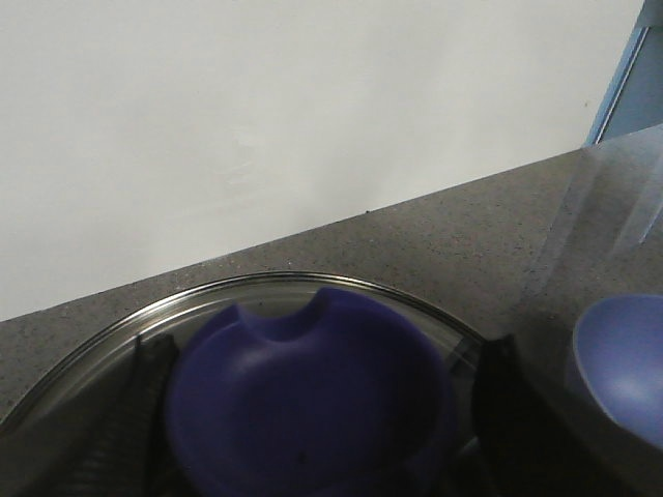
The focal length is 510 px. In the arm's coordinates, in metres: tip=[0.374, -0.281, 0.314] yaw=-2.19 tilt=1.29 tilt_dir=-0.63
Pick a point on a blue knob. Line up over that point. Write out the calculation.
Blue knob: pixel (312, 405)
Spot straight below the gripper: (330, 373)
Gap right in the image: about -0.004 m
Gap up in the image: about -0.012 m
Image right, in the arm's axes = (cos(yaw), sin(yaw)) = (cos(-2.19), sin(-2.19)) = (-0.580, -0.814)
Image up, in the arm's axes = (-sin(yaw), cos(yaw)) = (0.814, -0.580)
Move = gap right * image right + gap up * image up = -0.004 * (-0.580, -0.814) + (-0.012) * (0.814, -0.580) = (-0.007, 0.010) m
Target = tip + move = (0.374, -0.281) + (-0.007, 0.010) = (0.367, -0.271) m
Distance to move = sqrt((-0.007)^2 + 0.010^2) = 0.012 m
Lined up before moving (within 0.02 m)? 0.012 < 0.02, so yes
